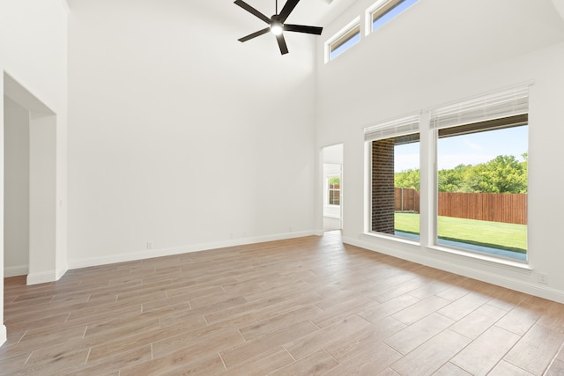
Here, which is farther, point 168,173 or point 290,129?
point 290,129

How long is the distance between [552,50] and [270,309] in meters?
4.15

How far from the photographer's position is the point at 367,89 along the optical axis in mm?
4723

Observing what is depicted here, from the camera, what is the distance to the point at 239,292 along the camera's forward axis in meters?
2.80

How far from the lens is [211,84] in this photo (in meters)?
4.67

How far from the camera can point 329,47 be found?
232 inches

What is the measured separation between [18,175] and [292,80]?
518cm

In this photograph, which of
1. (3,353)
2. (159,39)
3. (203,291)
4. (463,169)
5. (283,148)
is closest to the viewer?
(3,353)

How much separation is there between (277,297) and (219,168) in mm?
2912

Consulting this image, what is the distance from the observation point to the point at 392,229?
4551mm

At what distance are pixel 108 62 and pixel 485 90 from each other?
219 inches

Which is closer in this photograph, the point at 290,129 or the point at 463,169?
the point at 463,169

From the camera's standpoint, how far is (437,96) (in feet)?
11.9

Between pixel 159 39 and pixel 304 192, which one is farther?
pixel 304 192

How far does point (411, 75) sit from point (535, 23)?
145 cm

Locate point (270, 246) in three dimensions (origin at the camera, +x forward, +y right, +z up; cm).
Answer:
(485, -22, -120)

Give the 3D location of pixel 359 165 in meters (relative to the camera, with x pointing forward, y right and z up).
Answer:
(4.92, 1.61, 0.47)

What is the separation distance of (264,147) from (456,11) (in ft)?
12.5

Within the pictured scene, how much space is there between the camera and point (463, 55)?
332 cm

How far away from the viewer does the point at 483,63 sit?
314 centimetres

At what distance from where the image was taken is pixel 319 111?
19.6 feet

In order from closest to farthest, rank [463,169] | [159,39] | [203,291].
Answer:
[203,291] → [463,169] → [159,39]

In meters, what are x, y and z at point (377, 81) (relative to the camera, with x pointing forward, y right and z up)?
(4.52, 1.82, 2.03)
